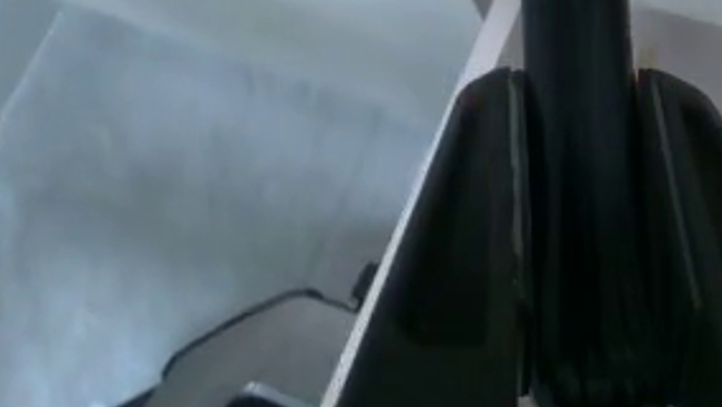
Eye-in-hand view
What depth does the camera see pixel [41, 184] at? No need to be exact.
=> Pixel [41, 184] sits about 4 ft away.
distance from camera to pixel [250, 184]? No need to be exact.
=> Estimated at 4 ft.
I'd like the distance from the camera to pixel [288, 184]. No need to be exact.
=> 4 ft or so.
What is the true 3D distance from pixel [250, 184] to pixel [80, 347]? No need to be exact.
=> ~1 ft
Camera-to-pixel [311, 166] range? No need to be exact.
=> Its depth is about 4 ft.
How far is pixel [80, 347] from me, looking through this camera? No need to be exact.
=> Its depth is about 4 ft.
